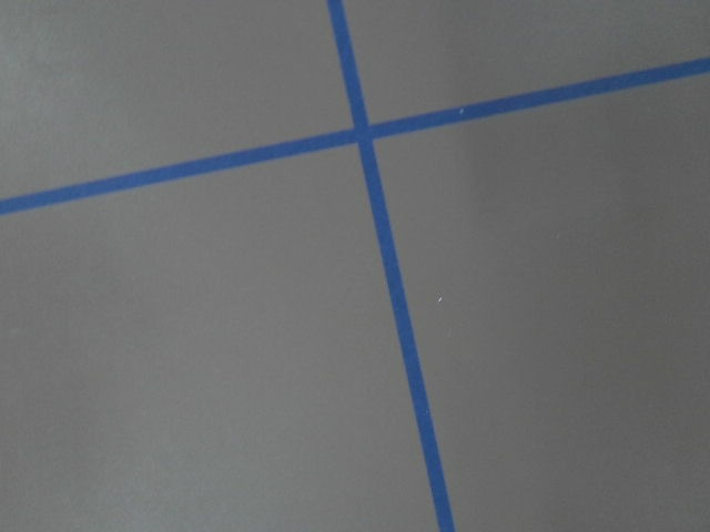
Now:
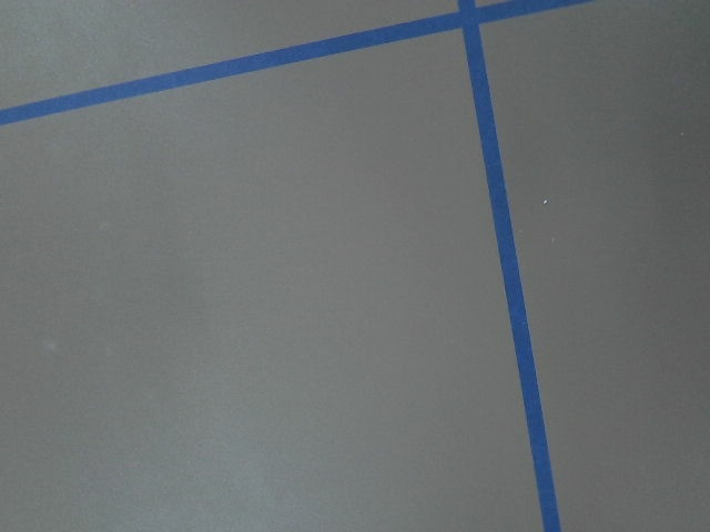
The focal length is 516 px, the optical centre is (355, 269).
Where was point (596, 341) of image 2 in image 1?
[492, 426]
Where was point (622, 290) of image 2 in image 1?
[513, 378]
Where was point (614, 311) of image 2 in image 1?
[506, 398]
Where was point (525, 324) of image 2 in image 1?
[427, 413]
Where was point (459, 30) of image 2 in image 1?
[355, 145]
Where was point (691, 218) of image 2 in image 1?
[569, 311]
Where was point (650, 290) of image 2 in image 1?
[537, 377]
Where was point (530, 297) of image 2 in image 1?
[431, 388]
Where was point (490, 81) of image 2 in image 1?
[385, 191]
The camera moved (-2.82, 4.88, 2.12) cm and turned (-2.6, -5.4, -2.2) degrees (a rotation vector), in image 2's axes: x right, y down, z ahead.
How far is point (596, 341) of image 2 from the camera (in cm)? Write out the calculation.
Same point in image 1: (492, 426)
Lens distortion: small
With the camera's turn undone = (492, 426) rotated by (2.6, 5.4, 2.2) degrees = (537, 411)
Parallax in y = 411 − 341 = 70 px
Pixels from centre = 411 − 269 = 142 px
Depth = (focal length × move down − pixels from centre × move ahead) / parallax = (516 × 4.88 − 142 × 2.12) / 70 = (2518.08 − 301.04) / 70 = 2217.04 / 70 = 31.7 cm
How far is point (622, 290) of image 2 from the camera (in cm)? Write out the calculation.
Same point in image 1: (513, 378)
Lens distortion: small
With the camera's turn undone = (513, 378) rotated by (2.6, 5.4, 2.2) degrees = (562, 364)
Parallax in y = 364 − 290 = 74 px
Pixels from centre = 364 − 269 = 95 px
Depth = (focal length × move down − pixels from centre × move ahead) / parallax = (516 × 4.88 − 95 × 2.12) / 74 = (2518.08 − 201.4) / 74 = 2316.68 / 74 = 31.3 cm
